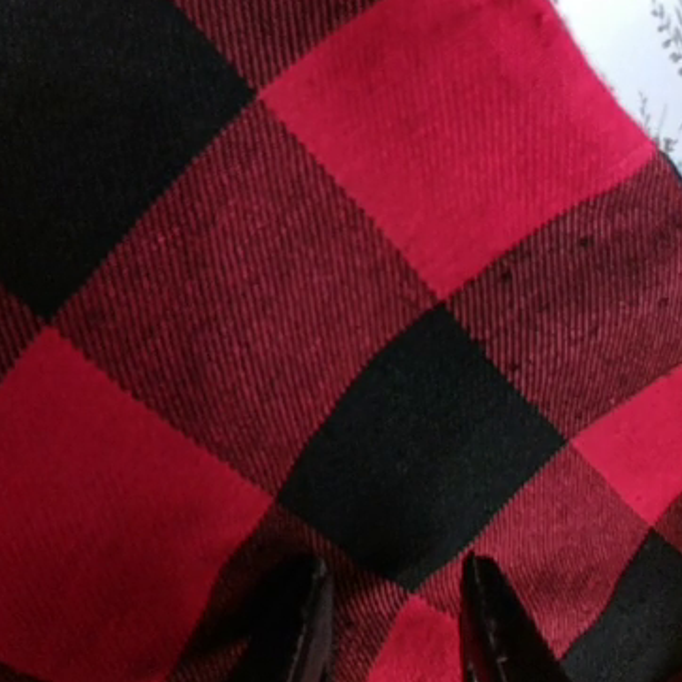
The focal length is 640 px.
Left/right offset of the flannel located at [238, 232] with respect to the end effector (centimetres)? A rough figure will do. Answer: left 2 centimetres
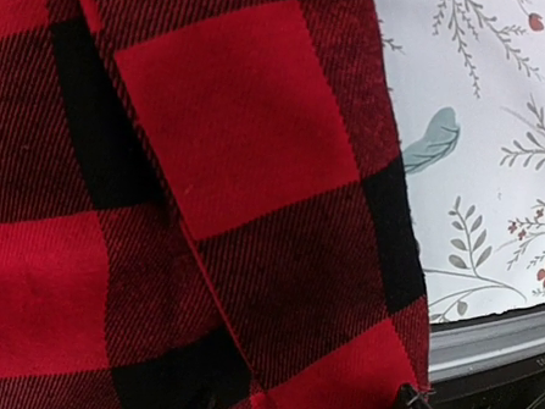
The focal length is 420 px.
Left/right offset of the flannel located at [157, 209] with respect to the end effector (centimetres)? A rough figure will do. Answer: left 3 centimetres
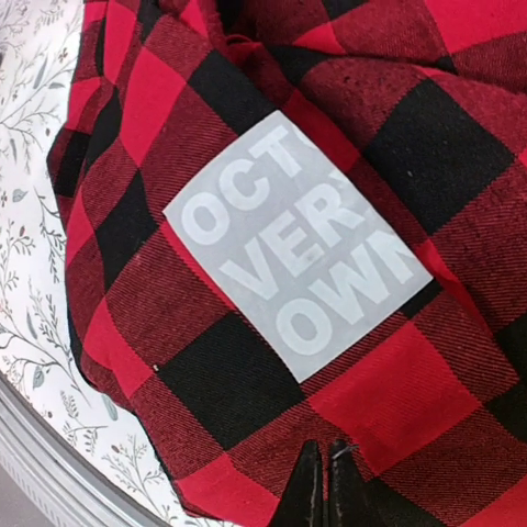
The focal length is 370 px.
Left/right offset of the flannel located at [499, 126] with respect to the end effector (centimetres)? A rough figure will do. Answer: right 5 centimetres
